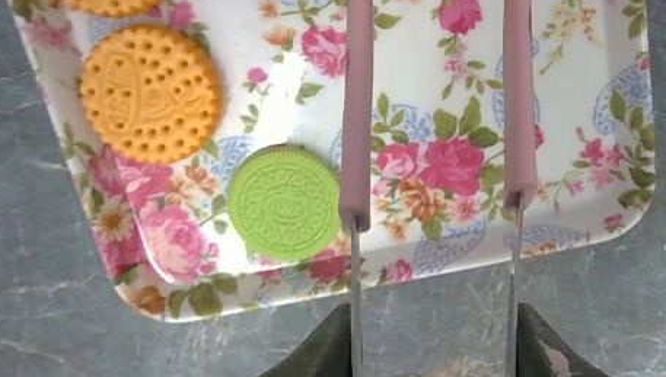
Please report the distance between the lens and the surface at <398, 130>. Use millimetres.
~245 mm
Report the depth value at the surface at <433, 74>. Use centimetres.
~23.9 cm
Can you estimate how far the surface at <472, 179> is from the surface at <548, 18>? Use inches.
~2.6 in
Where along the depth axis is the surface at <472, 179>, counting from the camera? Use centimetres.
~24.7 cm
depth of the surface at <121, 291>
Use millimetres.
~253 mm
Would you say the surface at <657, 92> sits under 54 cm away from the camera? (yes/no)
yes
